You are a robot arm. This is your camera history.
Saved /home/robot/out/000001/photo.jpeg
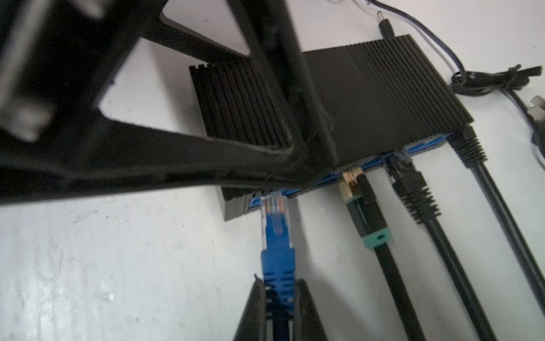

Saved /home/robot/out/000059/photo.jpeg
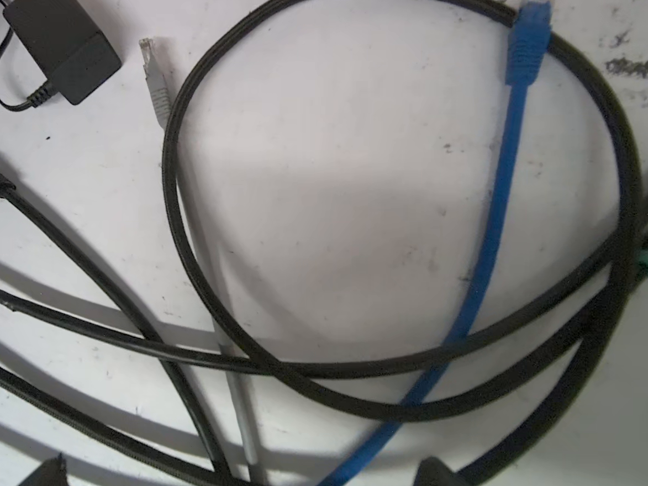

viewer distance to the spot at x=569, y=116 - 19.2 centimeters
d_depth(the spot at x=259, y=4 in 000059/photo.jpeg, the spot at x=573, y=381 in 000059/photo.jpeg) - 5.2 centimeters
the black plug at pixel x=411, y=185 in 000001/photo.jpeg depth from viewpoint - 12.4 centimeters
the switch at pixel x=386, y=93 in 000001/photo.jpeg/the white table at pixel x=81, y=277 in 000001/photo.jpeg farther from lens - the switch
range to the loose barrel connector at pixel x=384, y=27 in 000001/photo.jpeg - 18.6 centimeters
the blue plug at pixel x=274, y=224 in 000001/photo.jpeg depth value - 10.4 centimeters
